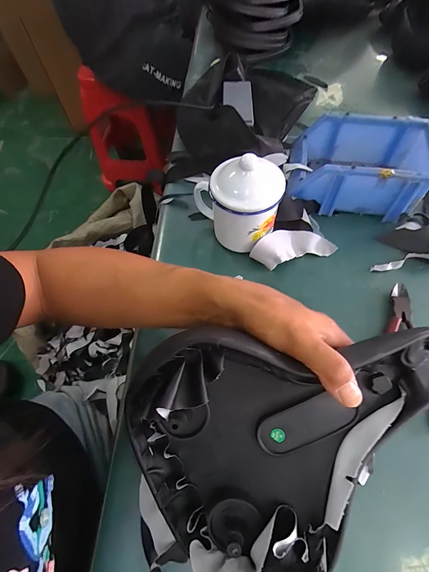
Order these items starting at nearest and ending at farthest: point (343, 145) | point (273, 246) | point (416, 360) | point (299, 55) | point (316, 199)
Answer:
1. point (416, 360)
2. point (273, 246)
3. point (316, 199)
4. point (343, 145)
5. point (299, 55)

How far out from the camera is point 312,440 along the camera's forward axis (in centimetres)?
20.1

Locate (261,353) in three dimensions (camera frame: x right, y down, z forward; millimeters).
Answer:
(31, 45, 188)

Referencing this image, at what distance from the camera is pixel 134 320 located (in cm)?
27.0

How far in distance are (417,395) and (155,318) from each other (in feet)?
0.692

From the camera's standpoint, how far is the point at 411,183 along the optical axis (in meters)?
0.357

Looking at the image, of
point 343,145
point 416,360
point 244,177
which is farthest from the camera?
point 343,145

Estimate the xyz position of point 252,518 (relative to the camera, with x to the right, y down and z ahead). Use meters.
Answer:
(0.027, 0.168, 0.201)

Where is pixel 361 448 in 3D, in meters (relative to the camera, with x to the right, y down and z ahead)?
(0.099, 0.110, 0.189)

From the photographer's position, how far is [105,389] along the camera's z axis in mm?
450

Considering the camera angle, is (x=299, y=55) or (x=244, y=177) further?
(x=299, y=55)

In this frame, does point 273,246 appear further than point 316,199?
No

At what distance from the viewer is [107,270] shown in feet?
0.851

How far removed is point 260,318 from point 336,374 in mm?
61

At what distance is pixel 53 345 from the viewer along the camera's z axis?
33.64 inches

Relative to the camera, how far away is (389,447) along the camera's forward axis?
27.5 cm

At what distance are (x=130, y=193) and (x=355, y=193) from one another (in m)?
0.689

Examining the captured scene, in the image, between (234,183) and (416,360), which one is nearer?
(416,360)

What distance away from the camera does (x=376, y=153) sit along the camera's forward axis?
0.455m

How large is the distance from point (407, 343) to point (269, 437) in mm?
118

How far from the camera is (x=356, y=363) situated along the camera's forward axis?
196 millimetres

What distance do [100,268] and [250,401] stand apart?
0.560ft

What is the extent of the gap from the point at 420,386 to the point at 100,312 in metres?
0.263
